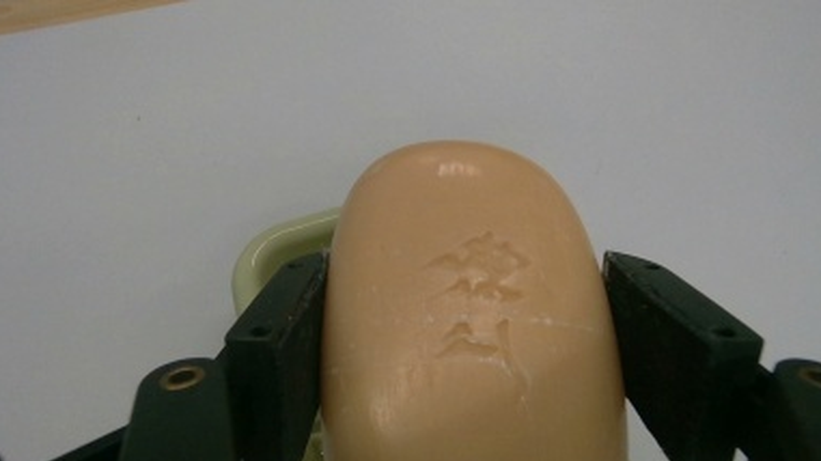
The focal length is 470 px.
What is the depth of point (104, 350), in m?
0.159
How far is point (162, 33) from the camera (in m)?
0.246
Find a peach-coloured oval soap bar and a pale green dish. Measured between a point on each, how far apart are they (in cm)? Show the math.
Peach-coloured oval soap bar: pixel (472, 393), depth ≈ 7.1 cm
Pale green dish: pixel (298, 238), depth ≈ 14.8 cm
Gap in the image plane ≈ 5.3 cm
Depth gap = 14.8 - 7.1 = 7.7 cm
Total distance = sqrt(gap in the image plane^2 + depth gap^2) = sqrt(5.3^2 + 7.7^2) = 9.3 cm
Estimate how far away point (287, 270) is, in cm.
9.1
